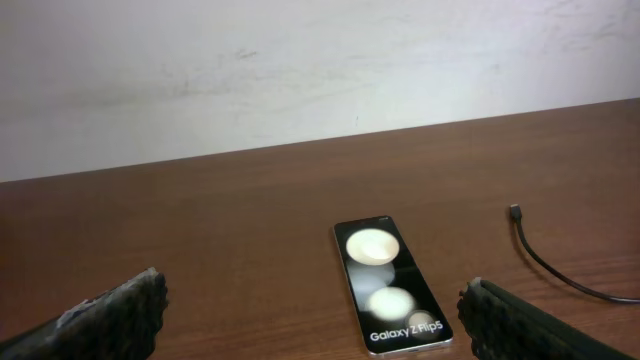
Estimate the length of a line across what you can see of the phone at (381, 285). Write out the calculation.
Real span: about 6.9 cm
Edges: (352, 294), (421, 275)
Span in pixels = sqrt((421 - 352)^2 + (294 - 275)^2) = 72 px
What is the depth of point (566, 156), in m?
0.485
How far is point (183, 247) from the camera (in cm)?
39.1
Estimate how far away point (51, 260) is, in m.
0.394
